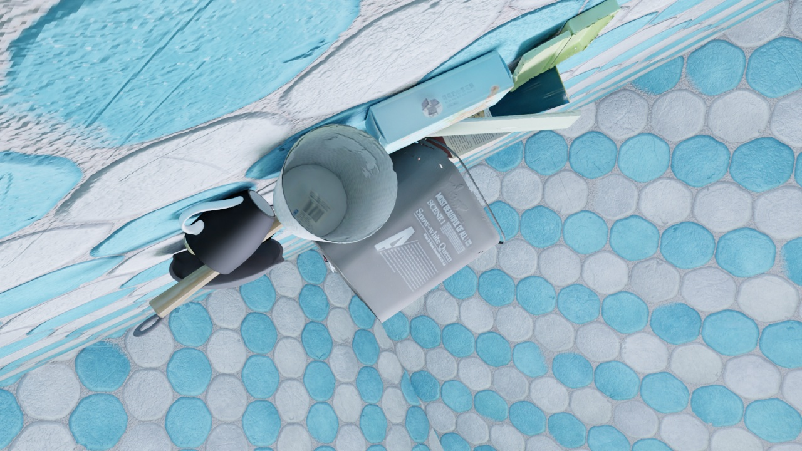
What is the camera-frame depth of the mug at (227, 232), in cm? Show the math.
Edges: (192, 254), (260, 195)
Real size across the view ≈ 11.8 cm
Apparent size = √((260 - 192)² + (254 - 195)²) = 90 px
Focal length ≈ 570 px
Distance from the camera = focal length · real size / apparent size = 570 · 11.8 / 90 = 74.7 cm
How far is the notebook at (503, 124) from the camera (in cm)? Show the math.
Edges: (444, 128), (577, 118)
Real size across the view ≈ 21.0 cm
Apparent size = √((577 - 444)² + (128 - 118)²) = 133 px
Distance from the camera = focal length · real size / apparent size = 570 · 21.0 / 133 = 90.0 cm
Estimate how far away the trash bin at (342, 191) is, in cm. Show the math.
Edges: (275, 184), (397, 183)
Real size across the view ≈ 15.1 cm
Apparent size = √((397 - 275)² + (184 - 183)²) = 122 px
Distance from the camera = focal length · real size / apparent size = 570 · 15.1 / 122 = 70.5 cm
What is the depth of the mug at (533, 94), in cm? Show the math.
Edges: (489, 112), (563, 84)
Real size across the view ≈ 12.9 cm
Apparent size = √((563 - 489)² + (112 - 84)²) = 79 px
Distance from the camera = focal length · real size / apparent size = 570 · 12.9 / 79 = 93.1 cm
